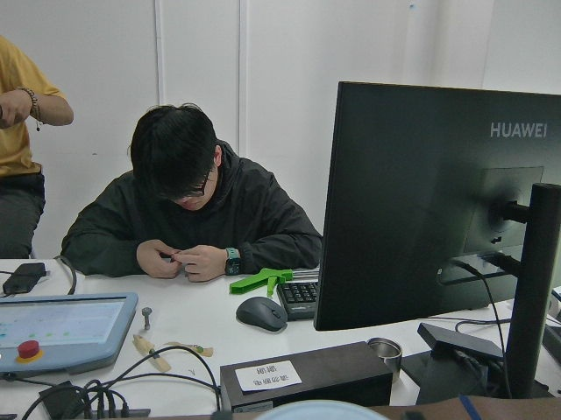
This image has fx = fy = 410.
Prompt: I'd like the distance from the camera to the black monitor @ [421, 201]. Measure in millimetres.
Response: I'd say 512 millimetres.

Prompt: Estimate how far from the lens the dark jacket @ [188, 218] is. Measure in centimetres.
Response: The dark jacket @ [188, 218] sits about 109.7 centimetres away.

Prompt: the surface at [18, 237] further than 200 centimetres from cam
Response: no

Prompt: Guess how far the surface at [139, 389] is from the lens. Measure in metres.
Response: It's 0.608 metres away.

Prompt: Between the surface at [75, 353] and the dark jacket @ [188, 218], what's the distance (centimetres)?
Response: 50.7 centimetres or so.

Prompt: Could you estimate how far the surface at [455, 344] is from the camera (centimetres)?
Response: Somewhere near 63.6 centimetres.

